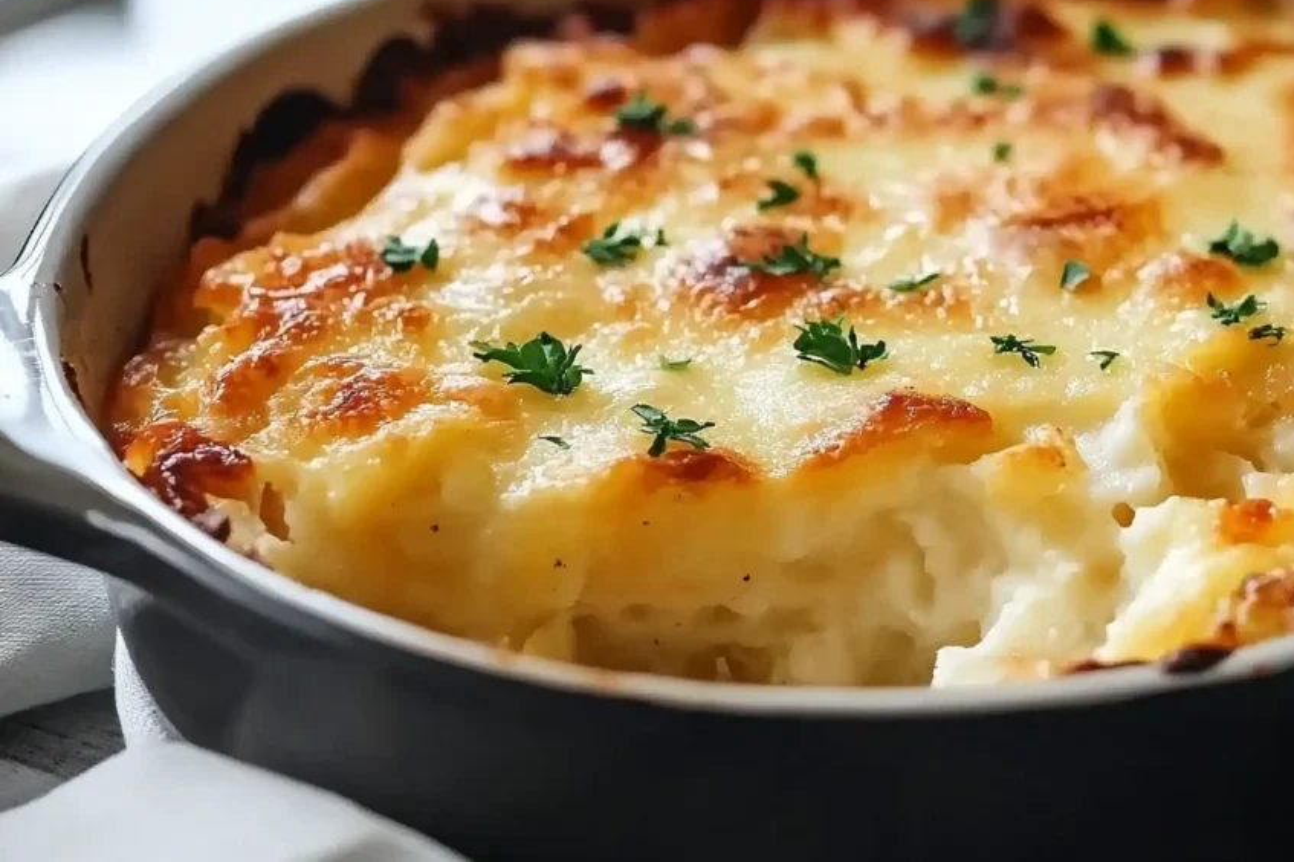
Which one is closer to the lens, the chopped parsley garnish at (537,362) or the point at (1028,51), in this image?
chopped parsley garnish at (537,362)
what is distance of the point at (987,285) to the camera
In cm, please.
44.9
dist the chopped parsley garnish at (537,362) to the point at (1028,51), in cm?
16.3
